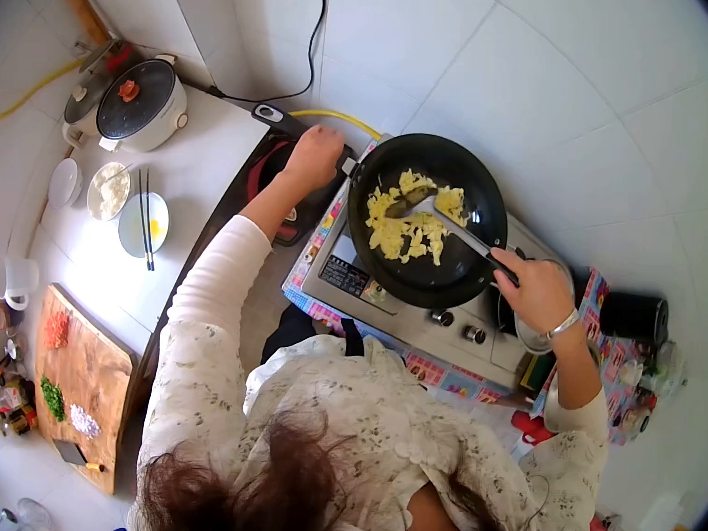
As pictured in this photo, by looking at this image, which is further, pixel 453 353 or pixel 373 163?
pixel 453 353

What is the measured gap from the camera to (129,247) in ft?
1.60

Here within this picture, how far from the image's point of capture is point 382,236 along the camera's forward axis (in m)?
0.55

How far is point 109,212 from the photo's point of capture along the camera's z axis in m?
0.48

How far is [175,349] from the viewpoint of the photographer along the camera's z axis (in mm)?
211

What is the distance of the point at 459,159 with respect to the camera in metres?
0.51

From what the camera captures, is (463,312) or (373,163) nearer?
(373,163)

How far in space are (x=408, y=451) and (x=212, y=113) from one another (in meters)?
0.77

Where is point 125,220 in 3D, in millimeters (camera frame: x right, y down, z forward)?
(-510, -100, 490)

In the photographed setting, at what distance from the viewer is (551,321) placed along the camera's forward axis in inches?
10.38

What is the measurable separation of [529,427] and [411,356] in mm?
1388

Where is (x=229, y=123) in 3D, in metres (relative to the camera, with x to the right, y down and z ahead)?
(-0.305, -0.352, 0.603)

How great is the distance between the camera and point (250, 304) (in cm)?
127.0

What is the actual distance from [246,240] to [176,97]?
0.50m

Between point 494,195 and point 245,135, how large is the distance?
577 mm

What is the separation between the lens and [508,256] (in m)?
0.33

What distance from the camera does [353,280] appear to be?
62.8 cm

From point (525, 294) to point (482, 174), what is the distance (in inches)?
12.13

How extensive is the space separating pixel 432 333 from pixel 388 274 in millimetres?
247

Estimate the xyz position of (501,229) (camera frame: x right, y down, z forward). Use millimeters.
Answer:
(296, -71, 520)
